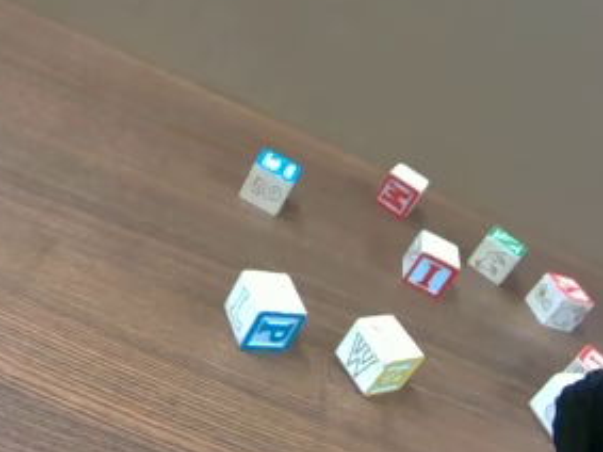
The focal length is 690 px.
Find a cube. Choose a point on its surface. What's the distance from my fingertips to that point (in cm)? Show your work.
Where the fingertips would meet: pixel (236, 408), depth: about 9.5 cm
Cube: pixel (380, 354), depth: about 36.6 cm
Ahead = object depth - fingertip depth = 36.6 - 9.5 = 27.1 cm
Right of the fingertips: about 7.3 cm
Down from the fingertips: about 6.7 cm
Distance = sqrt(ahead^2 + right^2 + down^2) = sqrt(27.1^2 + 7.3^2 + 6.7^2) = 28.9 cm
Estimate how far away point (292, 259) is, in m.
0.457
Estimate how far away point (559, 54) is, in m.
0.577
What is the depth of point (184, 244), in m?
0.422
